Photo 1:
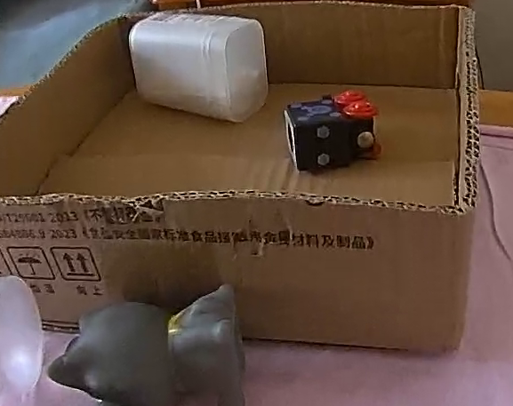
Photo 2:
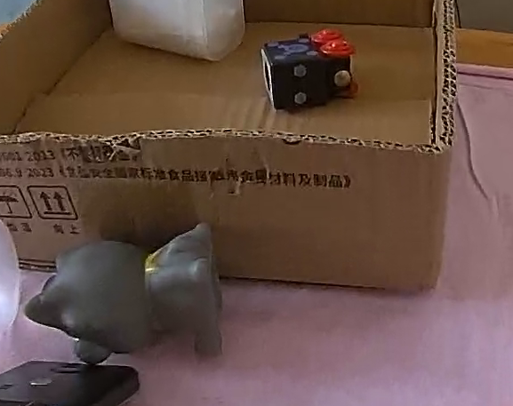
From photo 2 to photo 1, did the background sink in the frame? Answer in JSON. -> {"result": "yes"}
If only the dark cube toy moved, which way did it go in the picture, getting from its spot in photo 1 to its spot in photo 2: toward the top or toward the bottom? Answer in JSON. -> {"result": "toward the top"}
